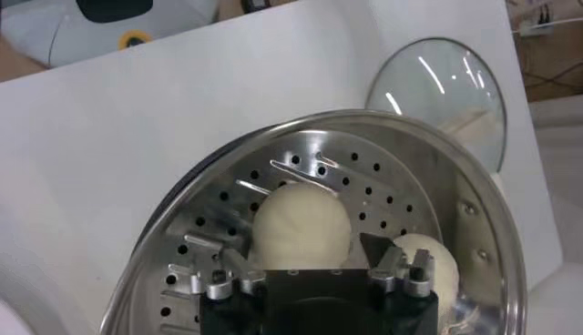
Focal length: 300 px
Query: Relative to the camera, is point (385, 62) nearer than point (432, 249)?
Result: no
Query: Work out how far point (78, 319) is from the camera's viewpoint. Reply in plain English.
Result: About 32.2cm.
Query: If I'm looking through this camera, how far away is point (49, 126)? Reply in plain English.
Result: 30.8cm, roughly.
Query: Is point (378, 45) more distant from the camera than 20cm?
Result: yes
Query: Based on this photo, what's the distance between point (76, 165) and point (385, 62)? Reply in plain English.
Result: They're about 42.0cm apart.
